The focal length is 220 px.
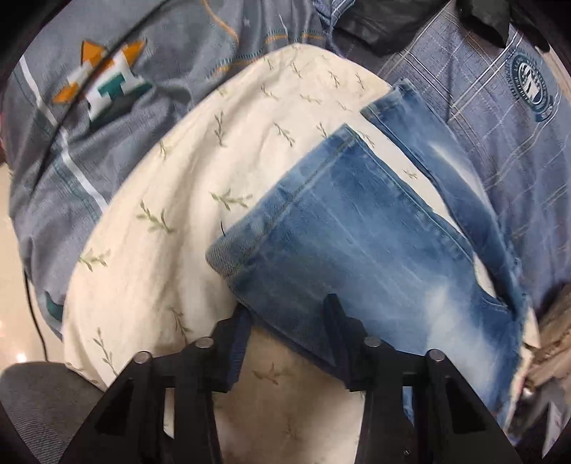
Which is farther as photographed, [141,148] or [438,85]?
[438,85]

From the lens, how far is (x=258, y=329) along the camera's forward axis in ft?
0.35

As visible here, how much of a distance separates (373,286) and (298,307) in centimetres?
5.4

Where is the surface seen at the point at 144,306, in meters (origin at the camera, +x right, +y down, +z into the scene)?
(-0.067, 0.030, 0.084)

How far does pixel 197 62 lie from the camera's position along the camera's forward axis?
14.5 cm

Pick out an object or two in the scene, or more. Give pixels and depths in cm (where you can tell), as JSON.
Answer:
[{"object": "grey-blue checked bedspread", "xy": [517, 160]}, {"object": "cream leaf-print cushion", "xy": [171, 186], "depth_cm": 10.5}]

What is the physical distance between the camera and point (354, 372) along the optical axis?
0.201 feet

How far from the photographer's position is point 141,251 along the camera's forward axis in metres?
0.09

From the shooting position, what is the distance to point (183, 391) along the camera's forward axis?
0.05 m

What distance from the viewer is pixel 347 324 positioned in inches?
3.36

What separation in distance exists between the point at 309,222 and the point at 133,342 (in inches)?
4.60

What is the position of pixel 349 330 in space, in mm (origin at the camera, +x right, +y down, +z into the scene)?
(25, 35, 81)

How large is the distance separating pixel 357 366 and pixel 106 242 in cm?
12.4

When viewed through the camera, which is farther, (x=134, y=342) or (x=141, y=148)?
(x=141, y=148)

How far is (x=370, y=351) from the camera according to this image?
67mm

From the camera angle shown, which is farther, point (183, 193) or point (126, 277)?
point (183, 193)

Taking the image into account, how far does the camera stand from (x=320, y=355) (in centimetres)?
10.8

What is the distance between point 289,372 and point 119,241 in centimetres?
11.1
